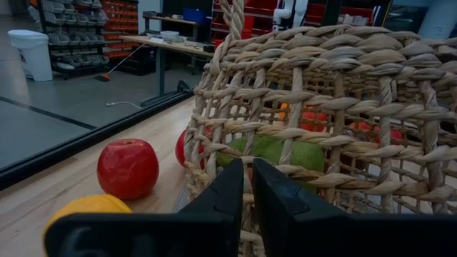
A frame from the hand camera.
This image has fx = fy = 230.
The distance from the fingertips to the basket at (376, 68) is 2.9 in.
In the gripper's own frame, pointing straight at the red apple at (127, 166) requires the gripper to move down.
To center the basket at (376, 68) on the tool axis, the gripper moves 2.2 in to the right and 1.8 in up.
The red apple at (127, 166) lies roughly 9.4 in from the fingertips.
